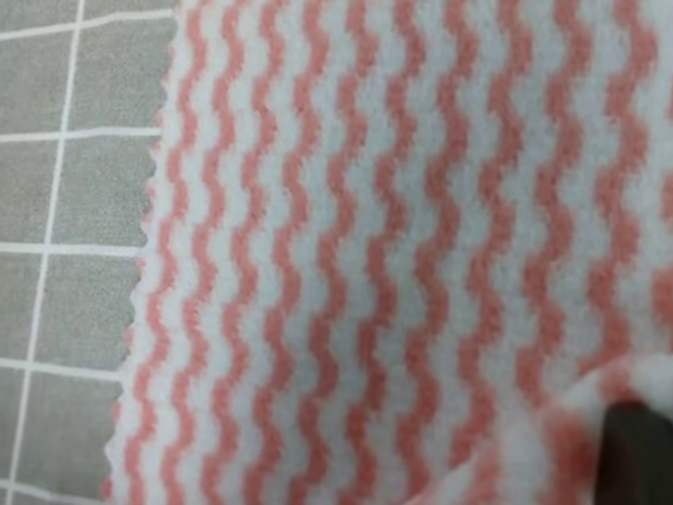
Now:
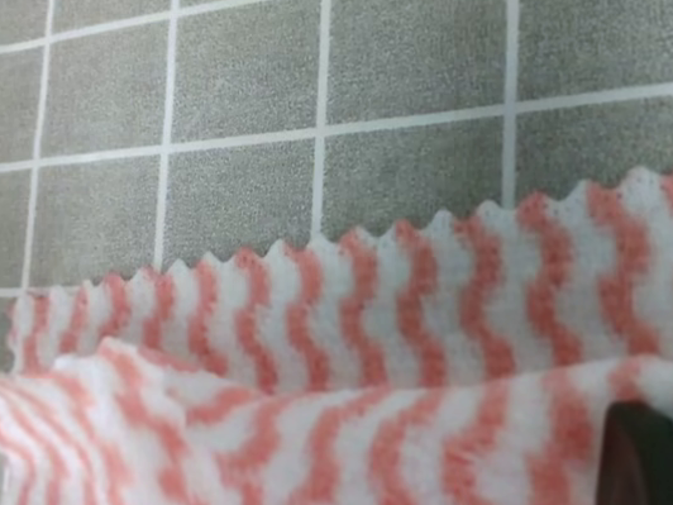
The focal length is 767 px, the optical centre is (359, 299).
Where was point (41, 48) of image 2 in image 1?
out of view
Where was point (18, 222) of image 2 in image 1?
out of view
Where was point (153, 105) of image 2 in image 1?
out of view
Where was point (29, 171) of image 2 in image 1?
out of view
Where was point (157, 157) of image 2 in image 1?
out of view
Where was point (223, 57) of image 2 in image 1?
out of view
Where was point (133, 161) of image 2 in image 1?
out of view
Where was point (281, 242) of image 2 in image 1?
out of view
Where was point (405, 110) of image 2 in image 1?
out of view
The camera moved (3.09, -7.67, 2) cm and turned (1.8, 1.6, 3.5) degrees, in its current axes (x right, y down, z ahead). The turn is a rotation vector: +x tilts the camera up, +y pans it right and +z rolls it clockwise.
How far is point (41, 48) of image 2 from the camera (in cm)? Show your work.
In image 1: out of view, so can't triangulate
Estimated depth ~ 23.6 cm
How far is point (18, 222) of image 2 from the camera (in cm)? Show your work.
In image 1: out of view, so can't triangulate
Estimated depth ~ 22.9 cm
